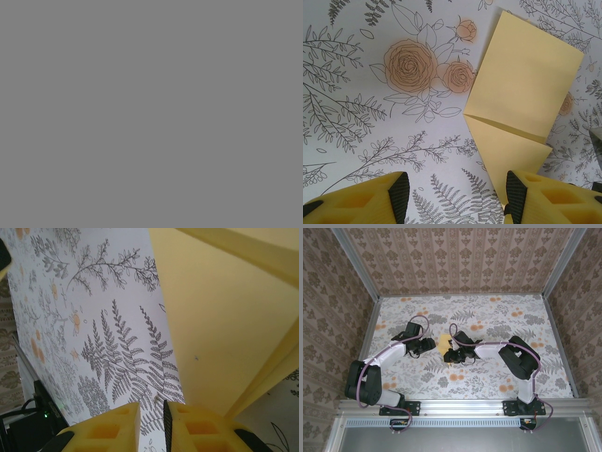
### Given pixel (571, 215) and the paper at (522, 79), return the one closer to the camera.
pixel (571, 215)

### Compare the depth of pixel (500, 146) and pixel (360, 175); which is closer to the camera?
pixel (360, 175)

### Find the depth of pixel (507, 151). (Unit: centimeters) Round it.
about 19cm

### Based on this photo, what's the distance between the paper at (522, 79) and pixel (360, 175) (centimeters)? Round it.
about 17cm

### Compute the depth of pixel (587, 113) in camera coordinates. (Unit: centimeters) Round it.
about 24cm

